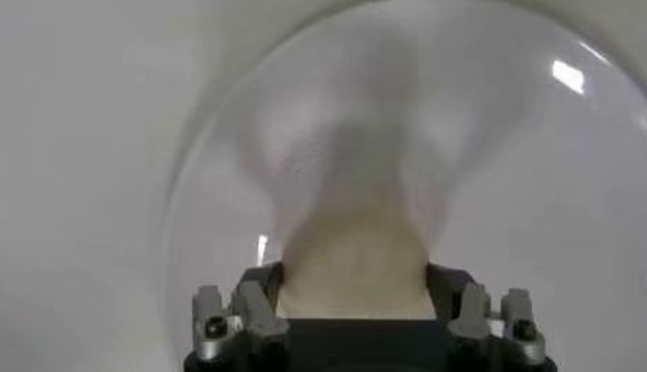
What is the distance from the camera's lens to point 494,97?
26.6cm

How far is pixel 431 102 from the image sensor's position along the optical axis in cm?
26.9

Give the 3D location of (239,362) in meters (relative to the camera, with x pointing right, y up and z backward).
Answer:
(-0.026, -0.054, -0.145)

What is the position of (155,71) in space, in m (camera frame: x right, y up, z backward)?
(-0.098, 0.067, -0.271)

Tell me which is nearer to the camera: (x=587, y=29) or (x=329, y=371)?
(x=329, y=371)

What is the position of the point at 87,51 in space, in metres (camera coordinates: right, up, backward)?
(-0.137, 0.078, -0.268)

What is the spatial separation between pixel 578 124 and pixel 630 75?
5.8 cm

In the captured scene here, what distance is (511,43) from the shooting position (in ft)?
0.833

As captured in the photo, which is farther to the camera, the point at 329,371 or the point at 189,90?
the point at 189,90

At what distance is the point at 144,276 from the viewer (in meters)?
0.282

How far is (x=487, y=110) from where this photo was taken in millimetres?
269

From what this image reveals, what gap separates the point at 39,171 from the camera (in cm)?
27.3

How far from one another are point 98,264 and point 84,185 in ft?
0.157

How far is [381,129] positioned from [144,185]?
144mm

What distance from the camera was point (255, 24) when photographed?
271 millimetres

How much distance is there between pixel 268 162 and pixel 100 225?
0.349ft

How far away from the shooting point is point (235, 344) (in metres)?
0.152

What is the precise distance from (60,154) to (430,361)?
0.779 ft

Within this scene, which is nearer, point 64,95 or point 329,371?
point 329,371

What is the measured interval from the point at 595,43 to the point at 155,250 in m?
0.297

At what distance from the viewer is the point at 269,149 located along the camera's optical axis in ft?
0.889
